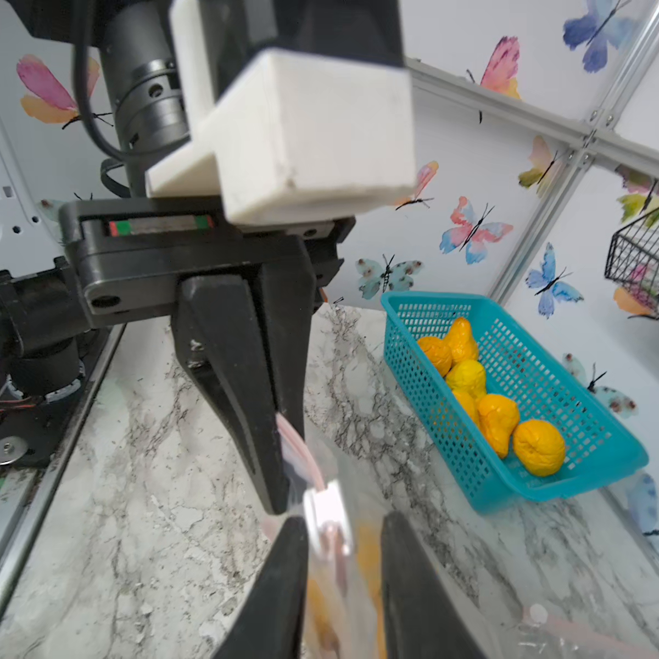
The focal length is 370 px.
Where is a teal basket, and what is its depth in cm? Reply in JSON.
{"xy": [529, 376], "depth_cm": 61.6}
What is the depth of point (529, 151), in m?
0.67
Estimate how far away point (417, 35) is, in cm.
55.2
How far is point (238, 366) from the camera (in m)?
0.12
